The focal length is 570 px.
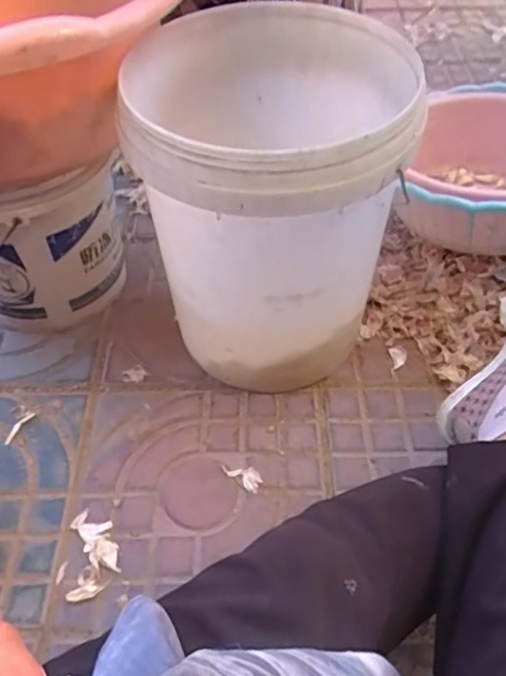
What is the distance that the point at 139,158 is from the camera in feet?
1.747

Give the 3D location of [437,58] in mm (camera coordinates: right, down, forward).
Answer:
(478, -725, 1487)

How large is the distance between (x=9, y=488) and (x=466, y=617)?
54.3cm

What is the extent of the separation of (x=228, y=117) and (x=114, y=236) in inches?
9.21

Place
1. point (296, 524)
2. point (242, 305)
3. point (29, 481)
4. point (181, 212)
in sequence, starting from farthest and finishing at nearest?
1. point (29, 481)
2. point (242, 305)
3. point (181, 212)
4. point (296, 524)

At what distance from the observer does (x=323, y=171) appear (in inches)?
19.34

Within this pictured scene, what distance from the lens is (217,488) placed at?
2.214ft

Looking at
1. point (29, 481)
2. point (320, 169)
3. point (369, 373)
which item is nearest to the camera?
point (320, 169)

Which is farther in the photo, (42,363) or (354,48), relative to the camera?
(42,363)

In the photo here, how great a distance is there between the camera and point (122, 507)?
26.30 inches

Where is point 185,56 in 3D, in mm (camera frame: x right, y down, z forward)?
(-79, -329, 670)

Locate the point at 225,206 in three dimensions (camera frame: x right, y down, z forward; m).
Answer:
(-0.024, -0.117, 0.507)

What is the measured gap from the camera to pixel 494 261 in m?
0.827

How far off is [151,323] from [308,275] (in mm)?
339

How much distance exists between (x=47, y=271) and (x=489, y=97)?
74.5cm

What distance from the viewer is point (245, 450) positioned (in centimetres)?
70.9

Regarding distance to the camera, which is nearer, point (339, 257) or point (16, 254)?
point (339, 257)

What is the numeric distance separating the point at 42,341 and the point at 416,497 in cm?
60.9

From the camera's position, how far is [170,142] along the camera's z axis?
1.608 feet

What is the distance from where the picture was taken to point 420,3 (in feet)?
5.918

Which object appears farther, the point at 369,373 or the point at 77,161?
the point at 369,373

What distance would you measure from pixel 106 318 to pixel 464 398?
20.96 inches

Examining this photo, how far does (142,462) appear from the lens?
707 millimetres
